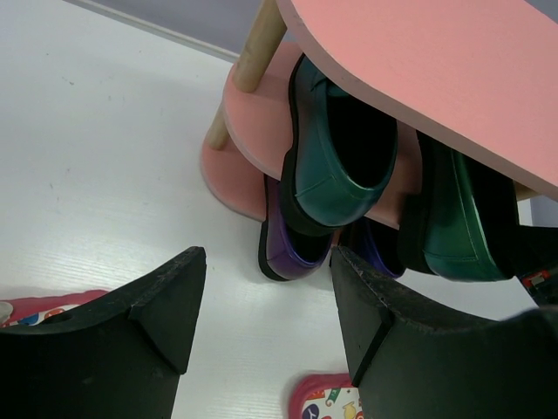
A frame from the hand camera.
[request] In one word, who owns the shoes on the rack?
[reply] Unknown
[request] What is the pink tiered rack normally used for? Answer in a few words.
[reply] Storing shoes
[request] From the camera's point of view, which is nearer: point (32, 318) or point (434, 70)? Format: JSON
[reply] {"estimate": "point (434, 70)"}
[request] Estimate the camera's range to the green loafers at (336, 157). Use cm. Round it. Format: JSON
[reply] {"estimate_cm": 28}
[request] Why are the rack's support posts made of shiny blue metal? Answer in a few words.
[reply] They aren't; they look like pale wood
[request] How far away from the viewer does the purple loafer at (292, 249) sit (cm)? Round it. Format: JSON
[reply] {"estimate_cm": 42}
